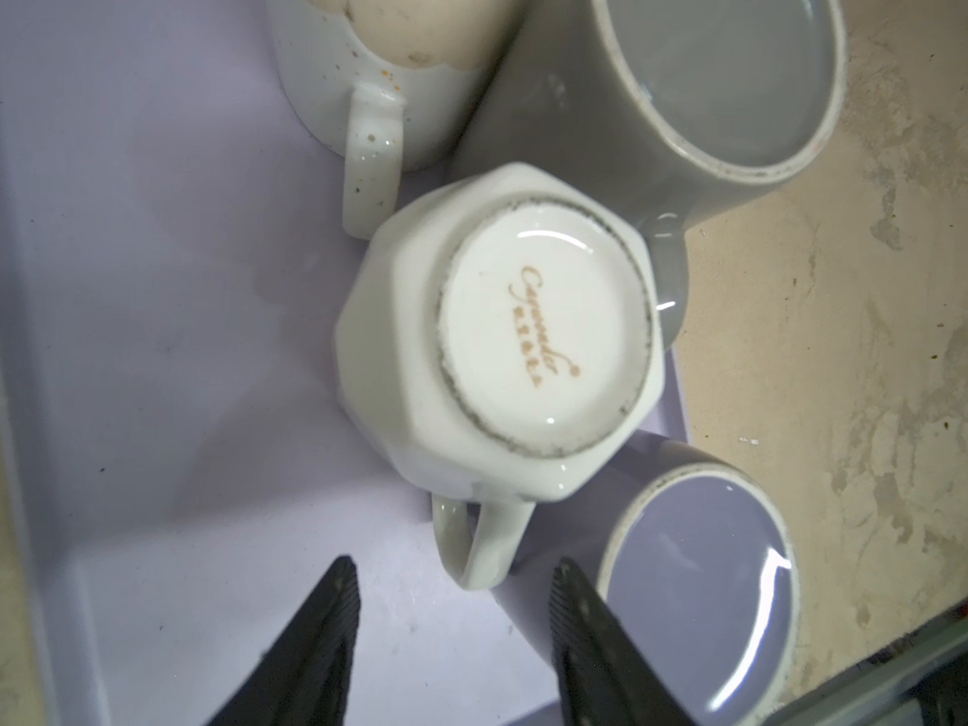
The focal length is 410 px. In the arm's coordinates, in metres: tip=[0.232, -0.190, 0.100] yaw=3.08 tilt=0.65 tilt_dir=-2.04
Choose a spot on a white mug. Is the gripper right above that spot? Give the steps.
White mug: pixel (500, 349)
Spot straight below the gripper: (397, 502)
Gap right in the image ≈ 0.000 m
Gap up in the image ≈ 0.048 m
Image right, in the arm's axes = (cos(yaw), sin(yaw)) = (cos(3.08), sin(3.08)) = (-0.998, 0.062)
Image up, in the arm's axes = (-sin(yaw), cos(yaw)) = (-0.062, -0.998)
Move = gap right · image right + gap up · image up = 0.000 · (-0.998, 0.062) + 0.048 · (-0.062, -0.998) = (-0.003, -0.048) m
New position = tip + move = (0.232, -0.190) + (-0.003, -0.048) = (0.229, -0.238) m
Distance to move = √((-0.003)² + (-0.048)²) = 0.048 m
Lined up (within 0.02 m)? 0.048 ≥ 0.02, so no
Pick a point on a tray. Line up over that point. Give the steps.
Tray: pixel (164, 255)
Spot straight below the gripper: (397, 502)
Gap right in the image ≈ -0.091 m
Gap up in the image ≈ 0.092 m
Image right, in the arm's axes = (cos(yaw), sin(yaw)) = (cos(3.08), sin(3.08)) = (-0.998, 0.062)
Image up, in the arm's axes = (-sin(yaw), cos(yaw)) = (-0.062, -0.998)
Move = gap right · image right + gap up · image up = -0.091 · (-0.998, 0.062) + 0.092 · (-0.062, -0.998) = (0.085, -0.097) m
New position = tip + move = (0.232, -0.190) + (0.085, -0.097) = (0.317, -0.287) m
Distance to move = √(0.085² + (-0.097)²) = 0.129 m
Lined up before moving (within 0.02 m)? 0.129 ≥ 0.02, so no
